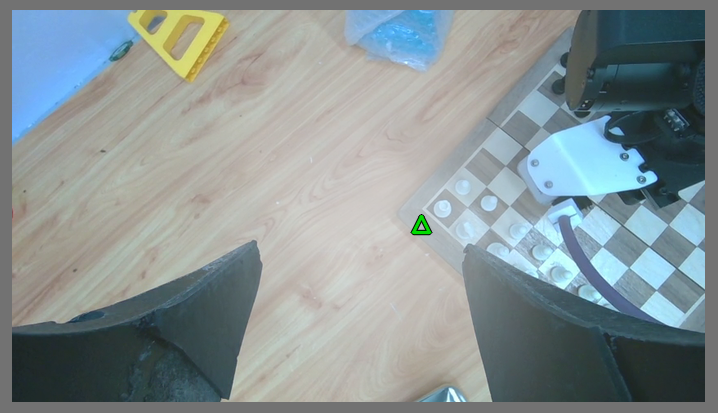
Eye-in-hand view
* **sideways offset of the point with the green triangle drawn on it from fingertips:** 6 centimeters right.
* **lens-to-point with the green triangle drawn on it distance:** 37 centimeters.
